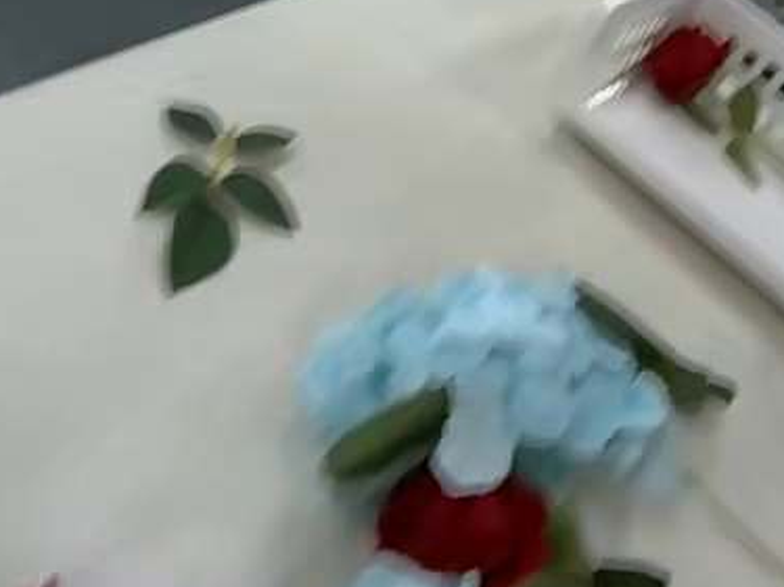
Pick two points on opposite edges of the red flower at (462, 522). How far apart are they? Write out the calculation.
Real size ≈ 7.9 cm
Edges: (400, 483), (538, 570)
Size in the image = √((538 − 400)² + (570 − 483)²) = 163 px
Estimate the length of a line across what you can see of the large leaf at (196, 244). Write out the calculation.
Real size ≈ 3.9 cm
Edges: (170, 244), (235, 244)
Size in the image = 235 − 170 = 65 px
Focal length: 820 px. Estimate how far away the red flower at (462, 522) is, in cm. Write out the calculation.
Depth = focal length × real size ÷ size in the image = 820 × 7.9 ÷ 163 = 39.7 cm
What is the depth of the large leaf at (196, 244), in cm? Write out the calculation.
Depth = focal length × real size ÷ size in the image = 820 × 3.9 ÷ 65 = 49.2 cm
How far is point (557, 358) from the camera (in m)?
0.415
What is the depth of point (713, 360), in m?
0.633
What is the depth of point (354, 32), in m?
0.726
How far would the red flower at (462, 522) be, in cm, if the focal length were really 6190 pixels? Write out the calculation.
Depth = focal length × real size ÷ size in the image = 6190 × 7.9 ÷ 163 = 300.0 cm
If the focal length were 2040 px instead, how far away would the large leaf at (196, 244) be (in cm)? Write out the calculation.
Depth = focal length × real size ÷ size in the image = 2040 × 3.9 ÷ 65 = 122.4 cm
